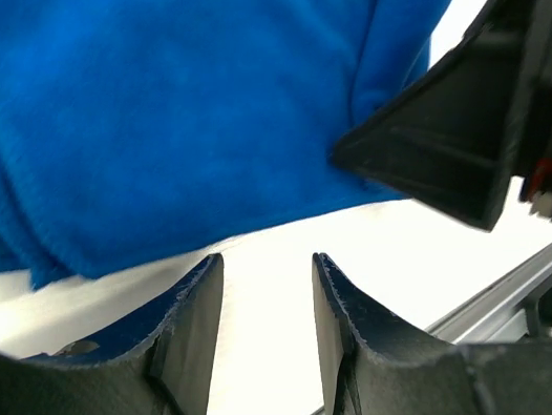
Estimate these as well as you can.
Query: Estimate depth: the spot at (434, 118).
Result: That's 15.3 centimeters.
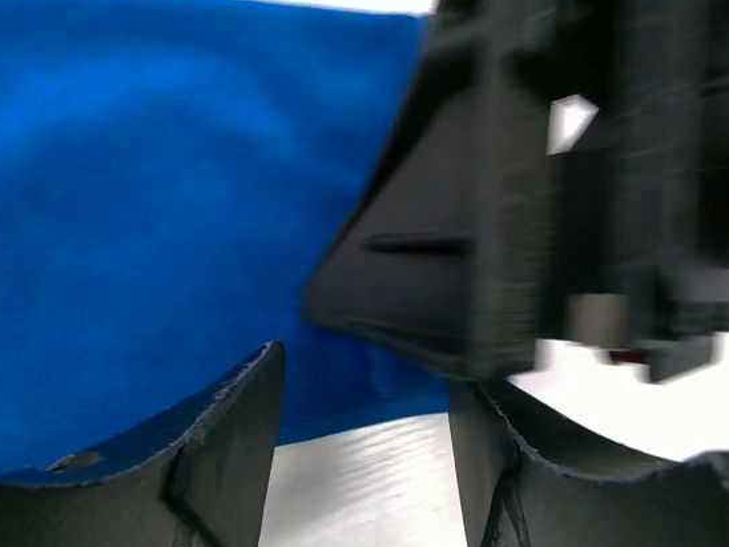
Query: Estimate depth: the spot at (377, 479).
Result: That's 18.6 centimeters.
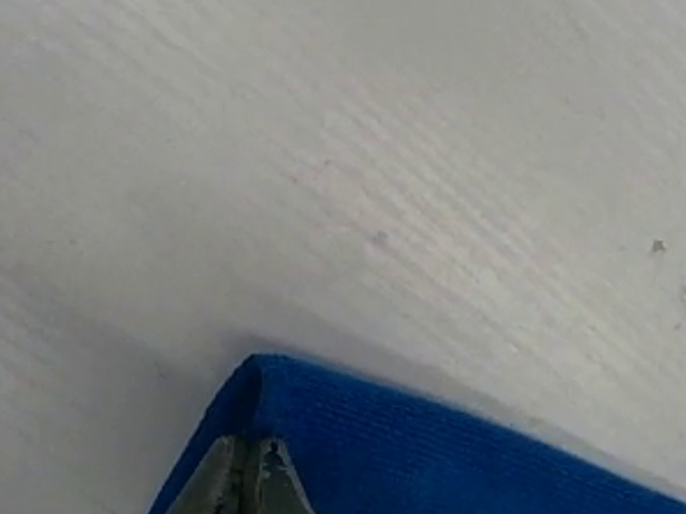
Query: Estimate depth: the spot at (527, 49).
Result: That's 17.1 centimeters.
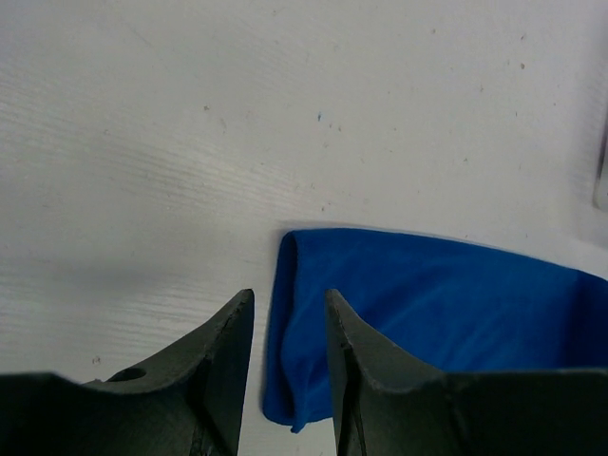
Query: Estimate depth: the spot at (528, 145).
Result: That's 38.5 centimeters.
